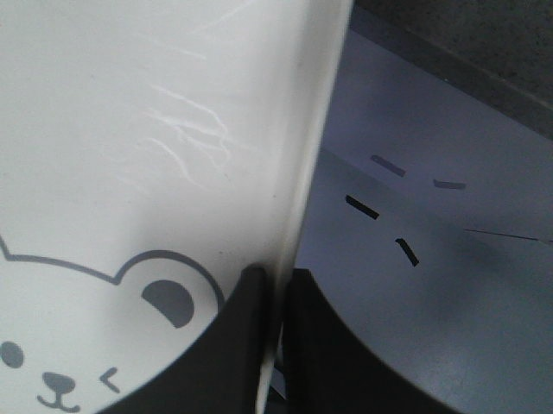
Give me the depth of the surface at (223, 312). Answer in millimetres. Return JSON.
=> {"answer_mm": 91}
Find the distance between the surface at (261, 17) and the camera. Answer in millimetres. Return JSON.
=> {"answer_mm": 108}
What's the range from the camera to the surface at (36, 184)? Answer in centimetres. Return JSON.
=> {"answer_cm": 12.9}
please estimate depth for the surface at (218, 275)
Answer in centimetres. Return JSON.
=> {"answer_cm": 12.7}
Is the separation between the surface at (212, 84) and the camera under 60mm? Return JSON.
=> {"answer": false}
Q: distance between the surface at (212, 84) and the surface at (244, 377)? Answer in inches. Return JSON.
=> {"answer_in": 3.0}
